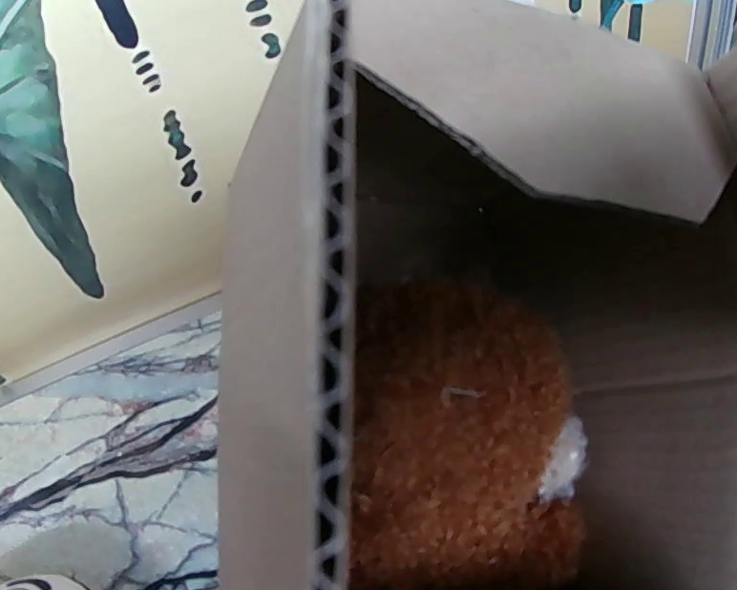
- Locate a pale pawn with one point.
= No pale pawn visible
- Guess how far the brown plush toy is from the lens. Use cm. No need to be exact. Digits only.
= 20
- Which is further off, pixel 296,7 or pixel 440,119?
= pixel 296,7
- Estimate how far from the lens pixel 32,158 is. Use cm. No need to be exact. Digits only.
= 39
